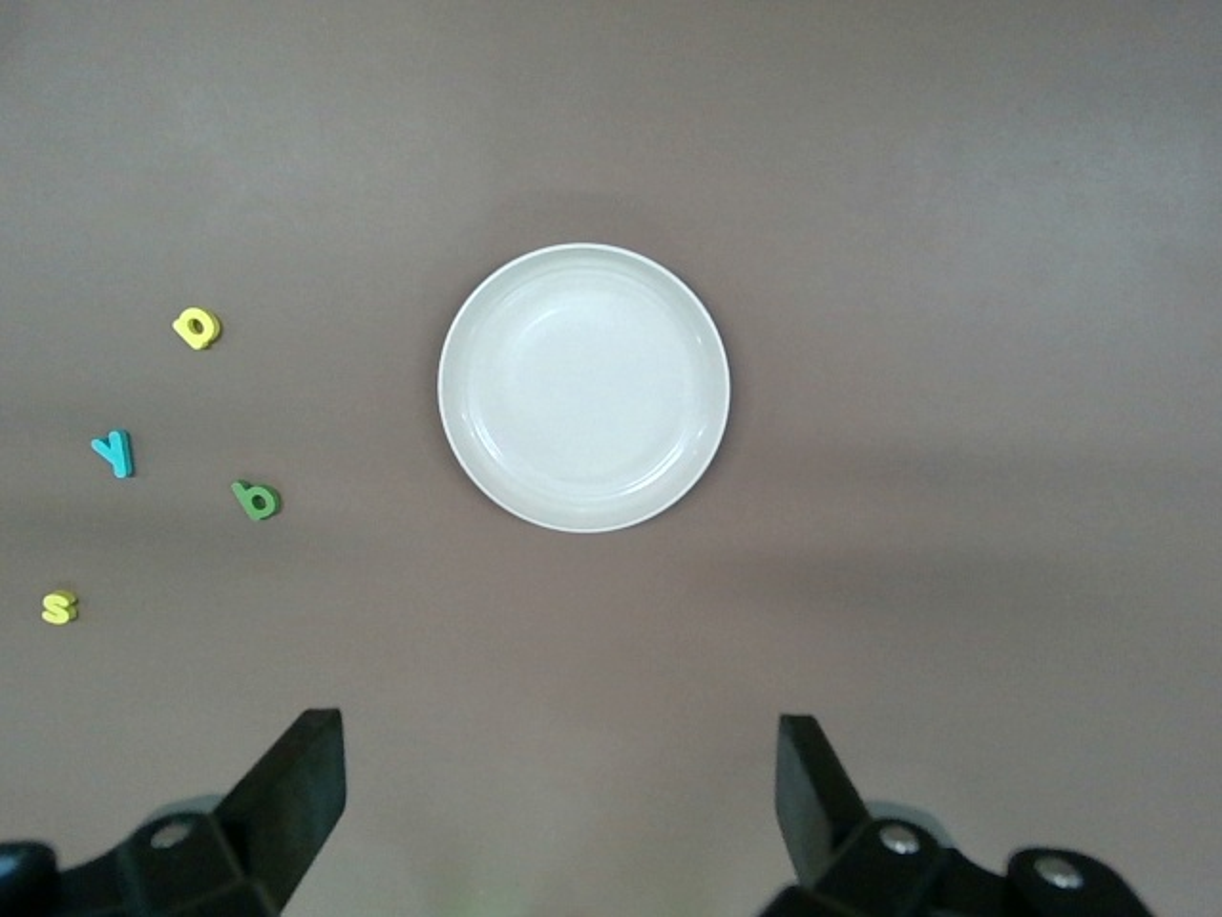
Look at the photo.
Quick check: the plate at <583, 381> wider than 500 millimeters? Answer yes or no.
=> no
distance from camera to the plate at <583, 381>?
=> 52.2 centimeters
